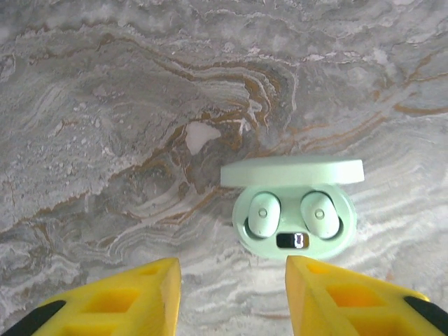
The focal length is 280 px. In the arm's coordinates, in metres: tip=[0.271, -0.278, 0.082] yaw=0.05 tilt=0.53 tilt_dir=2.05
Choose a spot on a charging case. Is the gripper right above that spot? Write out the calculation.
Charging case: pixel (294, 235)
Where the gripper would land: (253, 240)
Offset right in the image ≈ 0.020 m
Offset up in the image ≈ 0.003 m
Image right, in the arm's axes = (cos(yaw), sin(yaw)) = (cos(0.05), sin(0.05)) = (0.999, 0.050)
Image up, in the arm's axes = (-sin(yaw), cos(yaw)) = (-0.050, 0.999)
Move = offset right * image right + offset up * image up = 0.020 * (0.999, 0.050) + 0.003 * (-0.050, 0.999) = (0.020, 0.004) m
Target = tip + move = (0.271, -0.278) + (0.020, 0.004) = (0.291, -0.274) m
Length of the move = sqrt(0.020^2 + 0.004^2) = 0.02040 m
Lined up (within 0.02 m)? 0.02040 >= 0.02, so no
